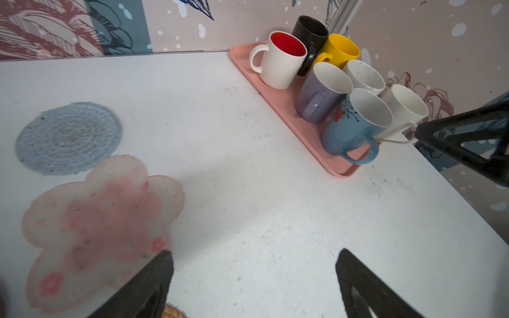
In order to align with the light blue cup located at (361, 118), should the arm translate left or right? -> right
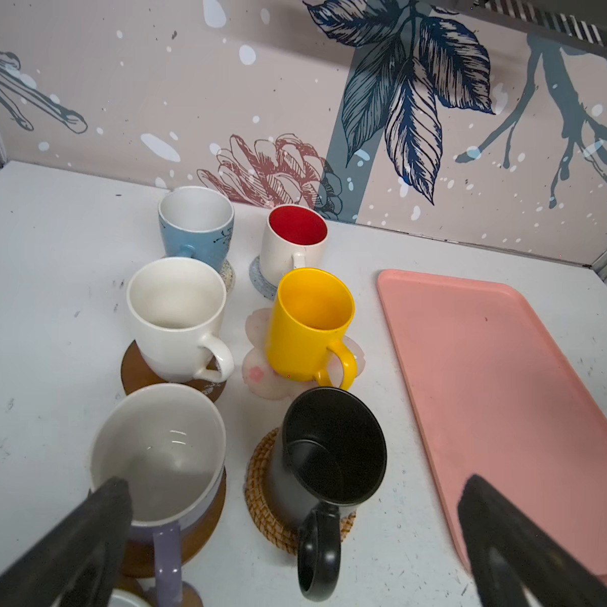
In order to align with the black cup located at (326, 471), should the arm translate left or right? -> right
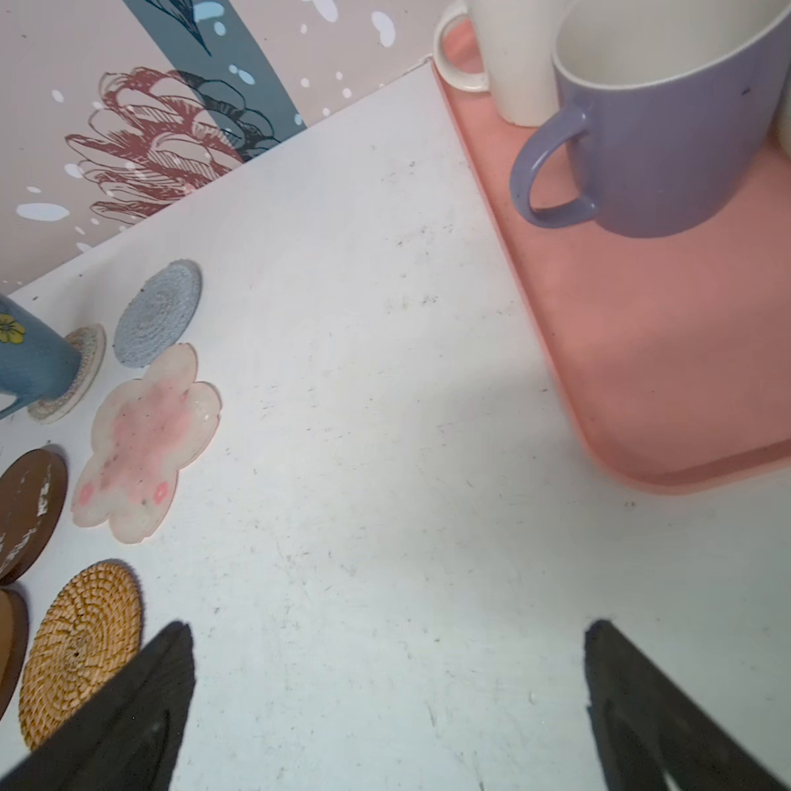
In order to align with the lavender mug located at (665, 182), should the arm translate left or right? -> right
